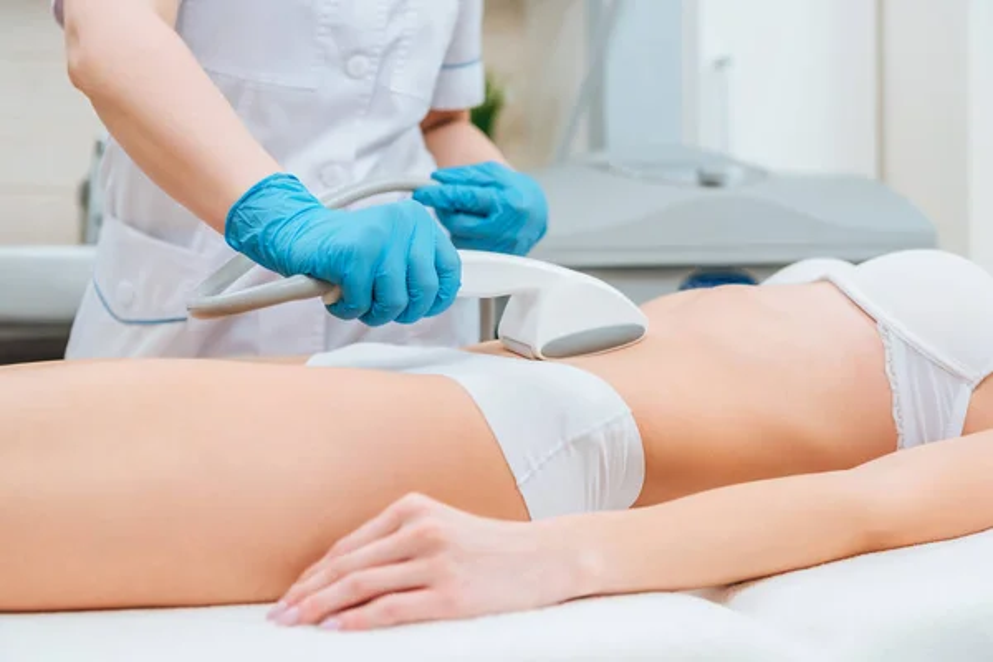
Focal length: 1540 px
What would a ruler say the vacuum roller massage device @ column 528, row 285 is, lengthwise? Roughly is fine. Don't use digits.
=> twenty-nine centimetres
depth of the blue latex glove @ column 350, row 250
Roughly is fine. Don't use digits.
=> ninety-two centimetres
How far is the vacuum roller massage device @ column 528, row 285 located from the blue latex glove @ column 350, row 250? Roughly is fine. Don't use digits.
=> thirteen centimetres
